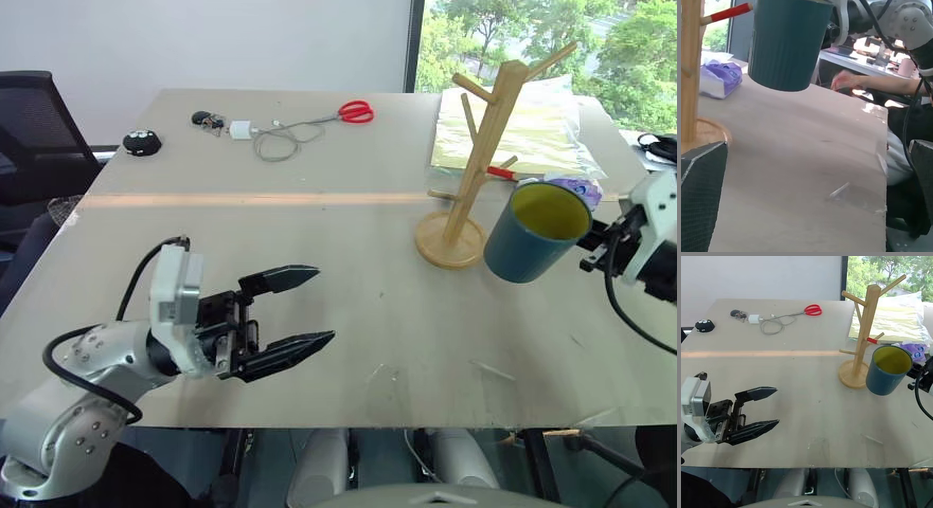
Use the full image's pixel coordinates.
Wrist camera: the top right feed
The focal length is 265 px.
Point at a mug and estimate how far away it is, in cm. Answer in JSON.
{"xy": [789, 37], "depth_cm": 28.2}
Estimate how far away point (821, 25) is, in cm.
29.0
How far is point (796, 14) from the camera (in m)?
0.272
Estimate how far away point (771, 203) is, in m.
0.305
